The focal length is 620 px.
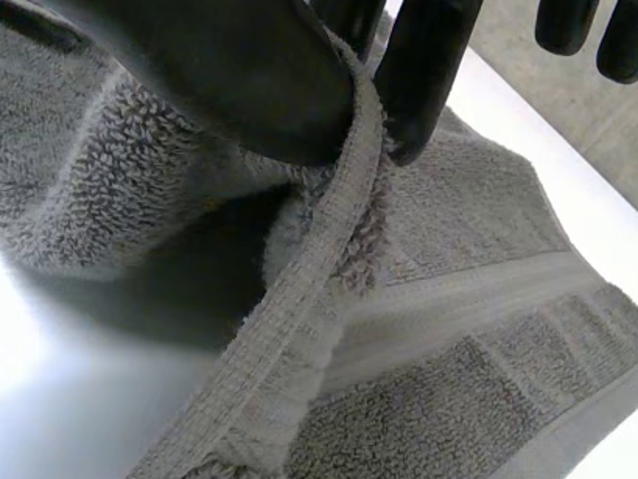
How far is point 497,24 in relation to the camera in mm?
747

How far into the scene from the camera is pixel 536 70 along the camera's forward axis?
0.711 metres

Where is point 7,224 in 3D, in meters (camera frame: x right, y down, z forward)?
(-0.094, -0.005, 0.195)

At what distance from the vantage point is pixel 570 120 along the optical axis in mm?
681

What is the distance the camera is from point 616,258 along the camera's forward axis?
47.5cm

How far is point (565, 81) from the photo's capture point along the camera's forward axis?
68.3 cm

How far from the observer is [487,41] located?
0.757m

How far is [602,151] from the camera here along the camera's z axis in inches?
25.75

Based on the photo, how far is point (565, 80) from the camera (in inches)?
26.87

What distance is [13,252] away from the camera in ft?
0.638

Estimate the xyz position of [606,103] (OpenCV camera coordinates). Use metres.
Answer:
(0.320, -0.152, 0.649)
